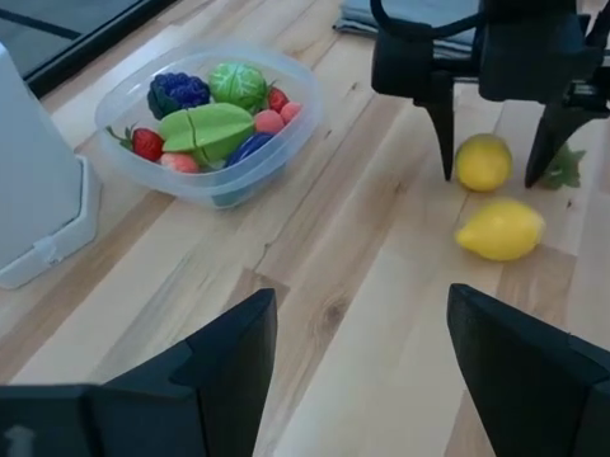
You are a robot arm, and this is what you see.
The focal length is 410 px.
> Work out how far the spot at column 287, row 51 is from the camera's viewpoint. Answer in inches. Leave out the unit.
18.8
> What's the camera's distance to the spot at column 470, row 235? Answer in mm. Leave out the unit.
290
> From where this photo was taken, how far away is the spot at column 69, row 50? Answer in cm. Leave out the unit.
47.8
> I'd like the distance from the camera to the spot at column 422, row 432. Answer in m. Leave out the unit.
0.236
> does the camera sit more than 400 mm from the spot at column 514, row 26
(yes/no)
No.
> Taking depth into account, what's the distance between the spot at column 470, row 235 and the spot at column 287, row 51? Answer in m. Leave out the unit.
0.313
